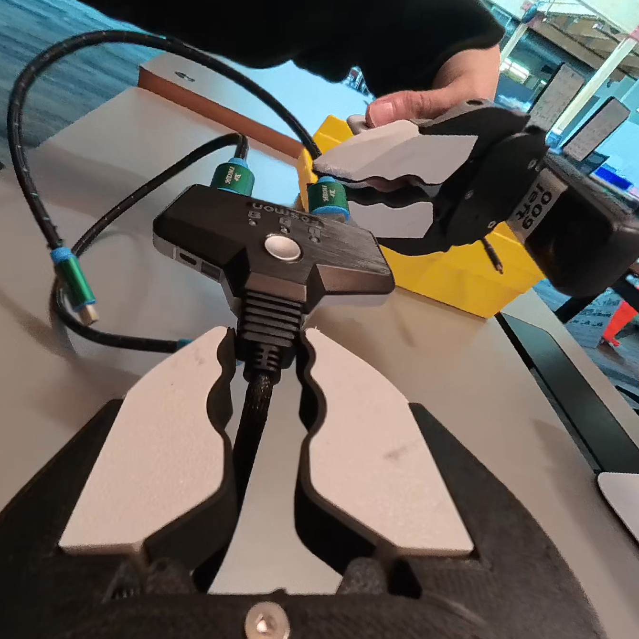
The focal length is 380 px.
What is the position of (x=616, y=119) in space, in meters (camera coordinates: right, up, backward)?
(1.765, 1.182, -2.775)

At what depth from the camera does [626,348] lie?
362.9 centimetres

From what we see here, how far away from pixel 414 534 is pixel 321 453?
0.02 m

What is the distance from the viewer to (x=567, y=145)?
111.20 inches

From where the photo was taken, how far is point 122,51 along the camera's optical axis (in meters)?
3.53

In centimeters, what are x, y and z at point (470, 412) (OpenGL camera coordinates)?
(13.3, -8.8, -36.5)

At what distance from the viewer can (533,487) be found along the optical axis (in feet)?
1.07

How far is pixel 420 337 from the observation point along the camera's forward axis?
0.43 meters

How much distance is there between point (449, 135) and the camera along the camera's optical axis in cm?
23.0

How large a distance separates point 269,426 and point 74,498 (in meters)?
0.18

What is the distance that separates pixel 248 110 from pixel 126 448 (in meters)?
0.76

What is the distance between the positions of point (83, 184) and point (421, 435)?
383mm

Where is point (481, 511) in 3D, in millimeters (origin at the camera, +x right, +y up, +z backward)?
(28, -35, -70)

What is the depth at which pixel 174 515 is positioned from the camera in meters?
0.06

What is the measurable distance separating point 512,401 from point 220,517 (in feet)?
1.36

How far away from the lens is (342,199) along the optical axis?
207mm

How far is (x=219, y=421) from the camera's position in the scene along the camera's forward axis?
0.09 meters
